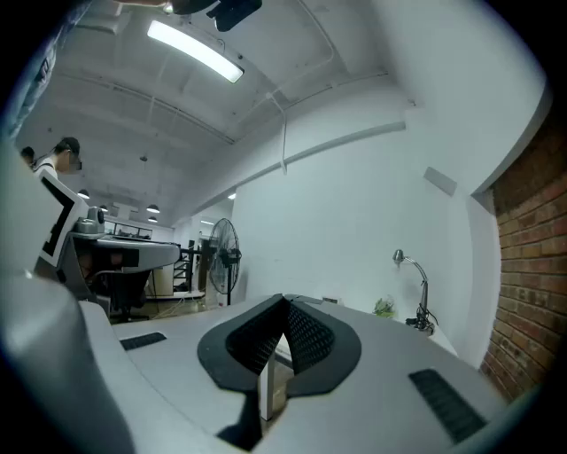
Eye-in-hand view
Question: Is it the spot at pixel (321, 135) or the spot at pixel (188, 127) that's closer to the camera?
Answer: The spot at pixel (321, 135)

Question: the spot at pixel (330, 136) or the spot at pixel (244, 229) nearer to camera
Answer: The spot at pixel (330, 136)

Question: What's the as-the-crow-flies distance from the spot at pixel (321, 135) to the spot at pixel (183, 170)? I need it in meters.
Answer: 4.10 m

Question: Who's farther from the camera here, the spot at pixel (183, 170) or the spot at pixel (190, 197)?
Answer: The spot at pixel (190, 197)

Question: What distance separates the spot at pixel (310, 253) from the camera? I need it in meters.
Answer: 1.05 m

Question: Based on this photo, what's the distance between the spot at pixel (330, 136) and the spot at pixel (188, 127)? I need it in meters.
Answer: 2.77 m

